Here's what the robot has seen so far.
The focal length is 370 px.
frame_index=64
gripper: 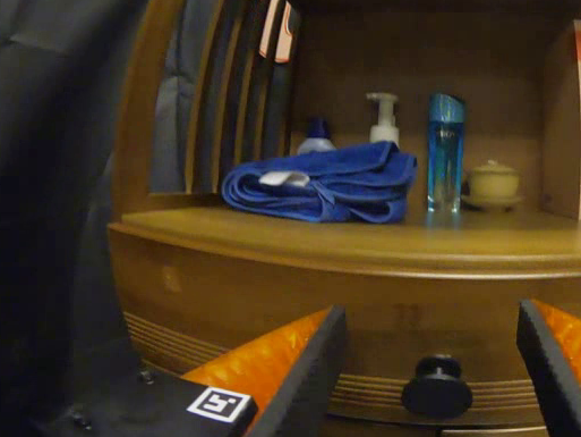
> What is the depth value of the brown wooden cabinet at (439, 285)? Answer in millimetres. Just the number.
212
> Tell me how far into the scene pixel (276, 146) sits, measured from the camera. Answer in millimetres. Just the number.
585
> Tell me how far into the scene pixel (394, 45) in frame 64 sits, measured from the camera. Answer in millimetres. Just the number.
531
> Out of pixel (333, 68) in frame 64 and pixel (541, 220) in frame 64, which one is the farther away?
pixel (333, 68) in frame 64
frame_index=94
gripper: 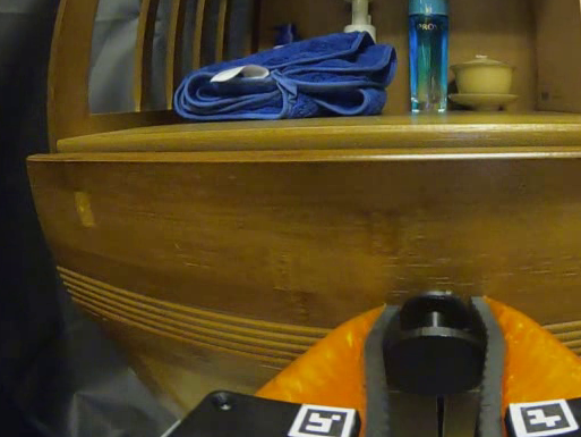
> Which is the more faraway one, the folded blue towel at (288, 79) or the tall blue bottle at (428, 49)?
tall blue bottle
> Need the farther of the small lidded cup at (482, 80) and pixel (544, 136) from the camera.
small lidded cup at (482, 80)
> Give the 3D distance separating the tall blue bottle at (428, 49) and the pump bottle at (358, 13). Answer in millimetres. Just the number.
117
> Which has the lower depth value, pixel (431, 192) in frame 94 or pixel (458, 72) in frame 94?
pixel (431, 192) in frame 94
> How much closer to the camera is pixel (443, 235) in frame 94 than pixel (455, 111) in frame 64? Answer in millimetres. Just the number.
296
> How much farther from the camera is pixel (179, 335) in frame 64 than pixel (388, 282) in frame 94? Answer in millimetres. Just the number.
127
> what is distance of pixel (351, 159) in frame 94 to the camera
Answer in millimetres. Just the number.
162
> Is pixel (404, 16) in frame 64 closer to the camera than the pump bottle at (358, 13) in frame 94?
no
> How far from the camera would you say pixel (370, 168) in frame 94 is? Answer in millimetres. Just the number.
160
